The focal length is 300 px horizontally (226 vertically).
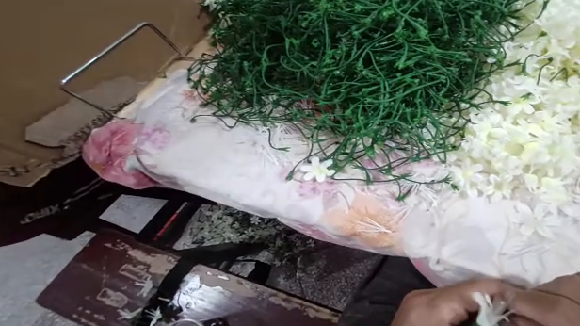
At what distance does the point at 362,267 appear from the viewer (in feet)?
3.241

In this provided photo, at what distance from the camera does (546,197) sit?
0.199 meters

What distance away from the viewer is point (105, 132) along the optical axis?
393 mm

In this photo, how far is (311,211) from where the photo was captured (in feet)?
0.905

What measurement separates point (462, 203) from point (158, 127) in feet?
1.112

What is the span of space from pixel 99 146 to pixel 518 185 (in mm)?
436

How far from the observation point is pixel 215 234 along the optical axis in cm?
108.0

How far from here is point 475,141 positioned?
22.0 cm

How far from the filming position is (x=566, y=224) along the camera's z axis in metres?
0.193

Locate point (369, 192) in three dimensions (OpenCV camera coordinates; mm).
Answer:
(72, 36, 264)

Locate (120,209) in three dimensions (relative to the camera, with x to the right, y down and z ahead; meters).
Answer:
(-0.669, 0.242, 1.500)

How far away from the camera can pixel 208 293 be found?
1.890 feet

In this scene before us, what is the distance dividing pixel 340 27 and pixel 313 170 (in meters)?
0.181

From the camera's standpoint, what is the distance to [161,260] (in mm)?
649

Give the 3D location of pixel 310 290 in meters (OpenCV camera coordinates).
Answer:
(0.081, 0.538, 1.045)

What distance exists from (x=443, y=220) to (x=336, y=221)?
90 millimetres

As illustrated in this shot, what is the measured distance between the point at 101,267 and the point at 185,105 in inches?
19.57
